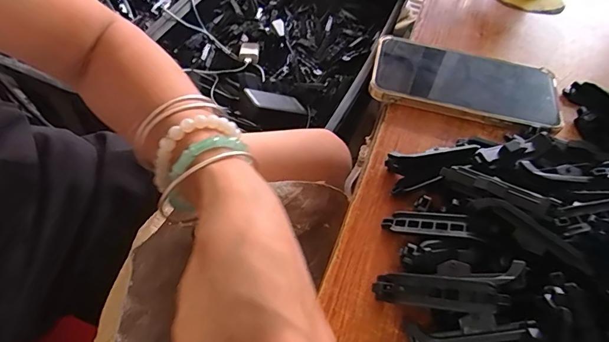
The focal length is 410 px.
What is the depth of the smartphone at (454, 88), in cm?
37.3
